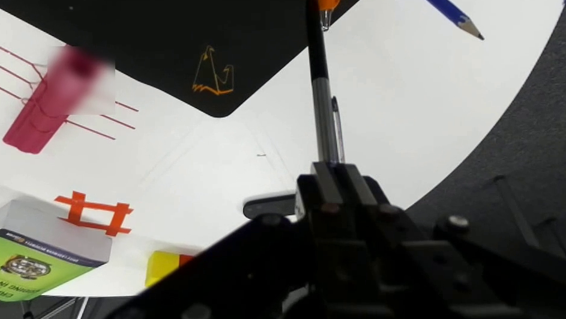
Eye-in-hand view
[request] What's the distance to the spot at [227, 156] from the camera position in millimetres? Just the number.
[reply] 545
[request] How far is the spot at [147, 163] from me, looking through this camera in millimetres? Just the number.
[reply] 543
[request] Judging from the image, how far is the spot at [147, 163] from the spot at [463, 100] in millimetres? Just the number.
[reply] 405
